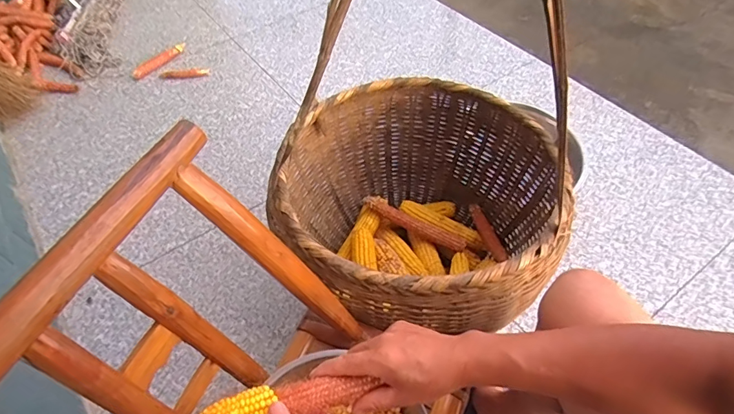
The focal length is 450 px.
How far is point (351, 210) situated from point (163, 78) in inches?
37.23

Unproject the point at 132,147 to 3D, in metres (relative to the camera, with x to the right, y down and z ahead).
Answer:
(-0.717, -0.183, 1.378)

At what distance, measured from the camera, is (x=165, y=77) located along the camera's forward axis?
158.9 centimetres

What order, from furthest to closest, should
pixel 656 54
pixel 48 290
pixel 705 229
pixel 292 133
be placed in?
pixel 656 54
pixel 705 229
pixel 292 133
pixel 48 290

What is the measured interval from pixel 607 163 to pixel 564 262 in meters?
0.392

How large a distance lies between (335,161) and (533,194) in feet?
1.451

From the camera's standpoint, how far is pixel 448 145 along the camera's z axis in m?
1.061

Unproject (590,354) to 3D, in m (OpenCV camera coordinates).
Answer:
(0.205, 0.135, 0.413)

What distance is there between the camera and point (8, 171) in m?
1.283

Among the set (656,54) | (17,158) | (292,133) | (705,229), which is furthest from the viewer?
(656,54)

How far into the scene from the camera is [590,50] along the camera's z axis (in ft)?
5.876

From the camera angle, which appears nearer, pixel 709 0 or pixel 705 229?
pixel 705 229

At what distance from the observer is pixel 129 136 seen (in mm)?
1406

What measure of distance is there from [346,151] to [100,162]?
31.47 inches

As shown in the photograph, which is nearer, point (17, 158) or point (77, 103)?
point (17, 158)

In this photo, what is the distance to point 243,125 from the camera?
142.5 centimetres

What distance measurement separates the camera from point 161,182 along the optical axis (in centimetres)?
43.7

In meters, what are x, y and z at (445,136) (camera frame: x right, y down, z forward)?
(0.183, -0.163, 1.051)

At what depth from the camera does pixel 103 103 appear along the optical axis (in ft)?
4.972

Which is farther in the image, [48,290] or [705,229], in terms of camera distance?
[705,229]

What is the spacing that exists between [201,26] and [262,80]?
470mm

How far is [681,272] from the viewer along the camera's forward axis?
104.3cm

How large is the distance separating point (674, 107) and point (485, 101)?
3.433ft
